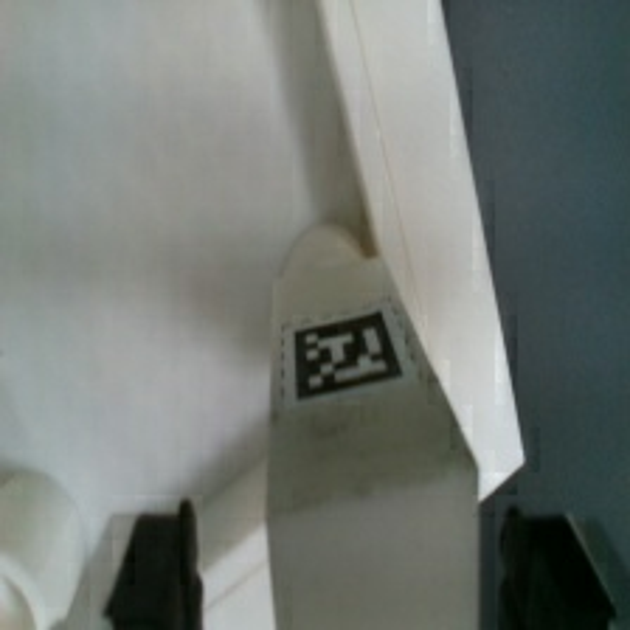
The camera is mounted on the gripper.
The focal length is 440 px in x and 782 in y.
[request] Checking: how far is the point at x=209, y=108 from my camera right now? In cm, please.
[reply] Approximately 13.8 cm.
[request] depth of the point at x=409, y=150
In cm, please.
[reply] Estimated at 11.9 cm.
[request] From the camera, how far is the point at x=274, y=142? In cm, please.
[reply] Looks like 14.2 cm.
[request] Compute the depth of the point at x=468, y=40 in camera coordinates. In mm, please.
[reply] It's about 143 mm away.
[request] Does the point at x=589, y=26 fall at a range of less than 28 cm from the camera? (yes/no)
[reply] yes
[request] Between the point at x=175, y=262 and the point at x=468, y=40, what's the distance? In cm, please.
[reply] That's roughly 10.3 cm.
